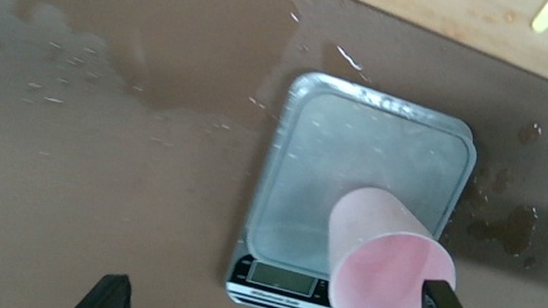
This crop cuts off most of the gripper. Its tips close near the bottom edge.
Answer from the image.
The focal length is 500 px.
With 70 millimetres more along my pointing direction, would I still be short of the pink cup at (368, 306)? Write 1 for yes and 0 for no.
1
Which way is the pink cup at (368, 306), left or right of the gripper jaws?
Right
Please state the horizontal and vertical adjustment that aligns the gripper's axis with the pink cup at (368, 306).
46 millimetres right, then 62 millimetres down
